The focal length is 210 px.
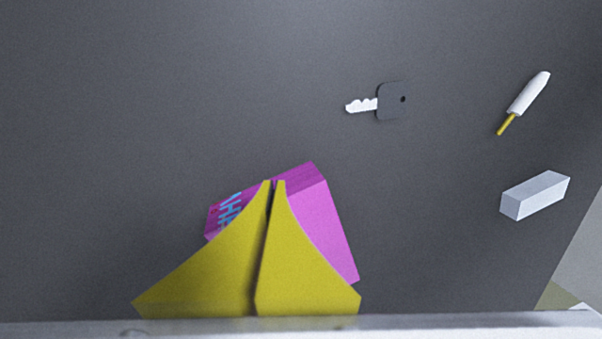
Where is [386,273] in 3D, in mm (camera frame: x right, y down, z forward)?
(87, 106, 218)

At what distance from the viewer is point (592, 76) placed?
17.3 cm

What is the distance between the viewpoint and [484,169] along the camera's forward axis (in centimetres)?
18.8

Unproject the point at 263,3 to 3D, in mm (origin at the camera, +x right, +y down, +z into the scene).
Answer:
(-17, -77, 100)

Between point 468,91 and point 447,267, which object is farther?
point 447,267

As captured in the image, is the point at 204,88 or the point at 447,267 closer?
the point at 204,88

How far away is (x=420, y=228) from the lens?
0.659 feet

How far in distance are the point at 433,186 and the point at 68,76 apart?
23.7cm

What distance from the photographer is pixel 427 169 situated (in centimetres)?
17.1

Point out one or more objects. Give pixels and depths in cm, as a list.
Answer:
- block (533, 195): 19.6 cm
- plug (524, 99): 15.6 cm
- key (385, 101): 13.3 cm

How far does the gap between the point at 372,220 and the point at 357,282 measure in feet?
0.251

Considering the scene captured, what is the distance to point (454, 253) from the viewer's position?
23.4 cm

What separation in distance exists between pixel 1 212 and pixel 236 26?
152mm

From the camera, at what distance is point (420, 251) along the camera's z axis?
0.217 m

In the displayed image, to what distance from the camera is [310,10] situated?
0.106 metres

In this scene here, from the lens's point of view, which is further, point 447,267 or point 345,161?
point 447,267

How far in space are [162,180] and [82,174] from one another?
3.6 centimetres

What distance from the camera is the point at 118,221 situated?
0.127 metres
